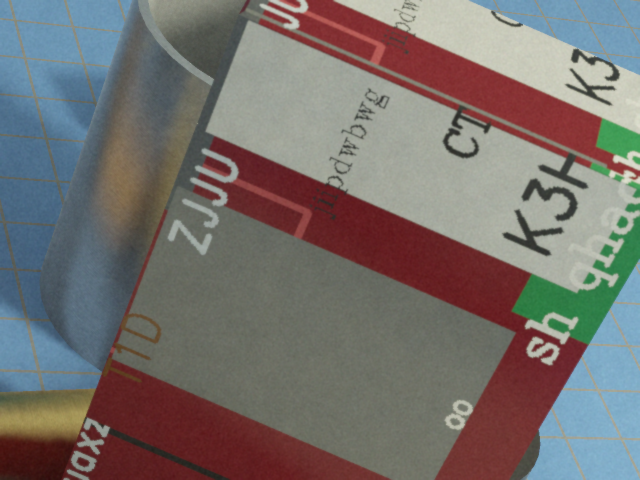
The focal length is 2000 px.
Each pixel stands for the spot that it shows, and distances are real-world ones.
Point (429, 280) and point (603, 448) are 0.234 meters apart.
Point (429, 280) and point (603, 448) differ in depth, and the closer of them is point (429, 280).
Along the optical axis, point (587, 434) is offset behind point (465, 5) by 0.216 meters.
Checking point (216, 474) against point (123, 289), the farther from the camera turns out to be point (123, 289).
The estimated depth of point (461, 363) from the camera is 0.413 meters.
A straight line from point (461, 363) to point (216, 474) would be 0.068 meters long.
